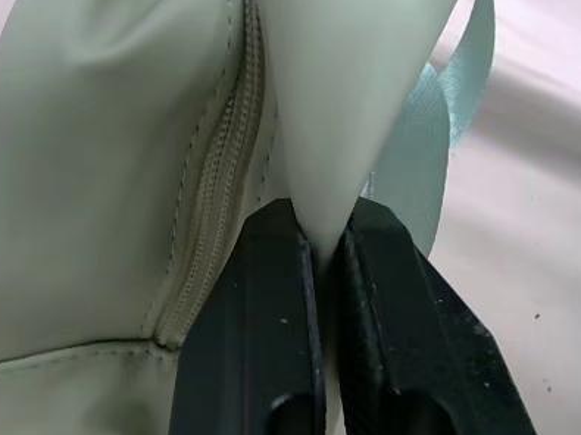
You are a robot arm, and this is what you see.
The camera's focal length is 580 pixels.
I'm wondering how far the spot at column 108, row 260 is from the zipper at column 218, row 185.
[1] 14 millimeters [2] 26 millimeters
[2] 26 millimeters
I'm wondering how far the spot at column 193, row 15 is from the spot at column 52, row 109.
29 millimeters
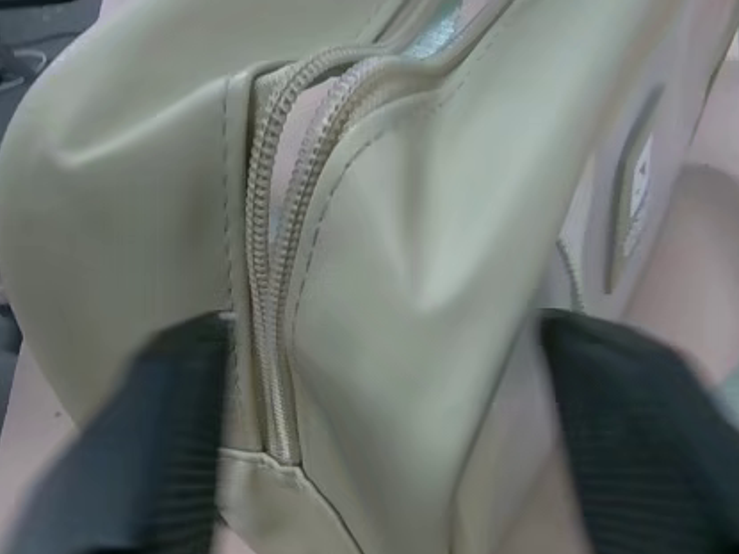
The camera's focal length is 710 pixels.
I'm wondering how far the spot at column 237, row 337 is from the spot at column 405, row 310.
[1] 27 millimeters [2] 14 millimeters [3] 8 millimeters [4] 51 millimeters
[1] 27 millimeters
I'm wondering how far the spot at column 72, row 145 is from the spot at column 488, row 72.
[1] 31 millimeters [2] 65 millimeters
[2] 65 millimeters
